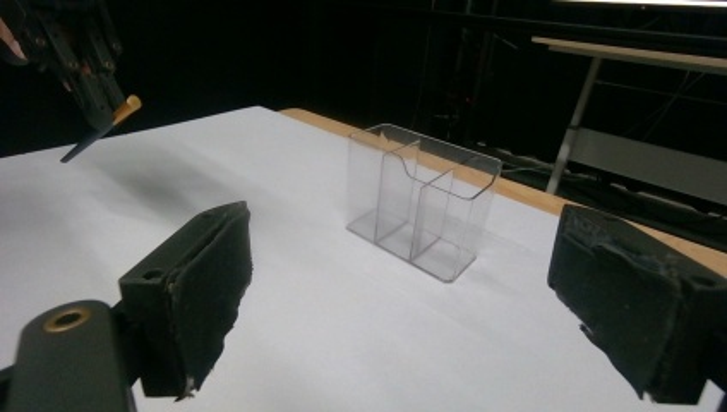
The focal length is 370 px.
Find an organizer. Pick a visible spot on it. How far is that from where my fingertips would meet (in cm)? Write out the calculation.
Where the fingertips would meet: at (392, 227), depth ≈ 11.2 cm
Organizer: at (424, 201), depth ≈ 31.0 cm
Forward = object depth − fingertip depth = 31.0 − 11.2 = 19.8 cm
Right of the fingertips ≈ 4.2 cm
Down from the fingertips ≈ -1.0 cm
Total distance = √(forward² + right² + down²) = √(19.8² + 4.2² + (-1.0)²) = 20.3 cm
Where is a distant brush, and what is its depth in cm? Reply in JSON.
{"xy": [98, 129], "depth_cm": 29.9}
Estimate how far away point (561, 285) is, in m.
0.09
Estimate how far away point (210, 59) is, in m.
1.20
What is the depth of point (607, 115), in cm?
171.4
